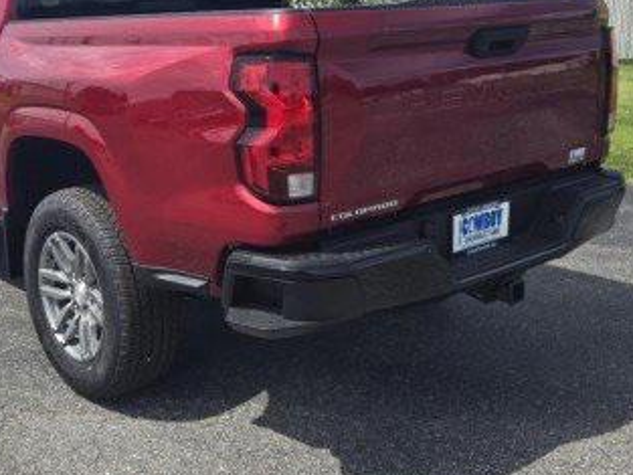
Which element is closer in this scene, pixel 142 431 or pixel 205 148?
pixel 205 148

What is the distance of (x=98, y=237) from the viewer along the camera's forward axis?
3308mm

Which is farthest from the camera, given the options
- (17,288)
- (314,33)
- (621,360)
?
(17,288)

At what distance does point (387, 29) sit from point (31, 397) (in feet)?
6.89

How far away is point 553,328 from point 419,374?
870 mm

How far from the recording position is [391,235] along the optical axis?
3.03 m

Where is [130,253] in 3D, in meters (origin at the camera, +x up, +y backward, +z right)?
(-0.06, -3.26, -0.70)

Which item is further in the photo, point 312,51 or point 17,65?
point 17,65

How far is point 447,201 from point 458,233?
0.43ft

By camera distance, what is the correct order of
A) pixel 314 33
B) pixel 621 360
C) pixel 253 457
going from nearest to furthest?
pixel 314 33, pixel 253 457, pixel 621 360

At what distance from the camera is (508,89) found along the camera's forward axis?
132 inches

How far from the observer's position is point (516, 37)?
3.33m

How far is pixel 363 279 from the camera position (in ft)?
9.23

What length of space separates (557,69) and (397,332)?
148cm

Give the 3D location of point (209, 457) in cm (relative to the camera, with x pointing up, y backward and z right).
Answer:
(-78, -321, -39)

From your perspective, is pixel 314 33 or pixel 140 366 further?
pixel 140 366

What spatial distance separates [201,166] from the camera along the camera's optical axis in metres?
2.87

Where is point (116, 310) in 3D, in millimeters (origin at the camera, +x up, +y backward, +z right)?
(-277, -3304, -760)

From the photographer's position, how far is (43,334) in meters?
3.74

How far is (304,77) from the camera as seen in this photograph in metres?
2.67

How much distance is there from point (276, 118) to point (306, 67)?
18 cm

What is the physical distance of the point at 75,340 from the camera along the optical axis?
12.1 ft

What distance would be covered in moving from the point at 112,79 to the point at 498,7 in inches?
56.8
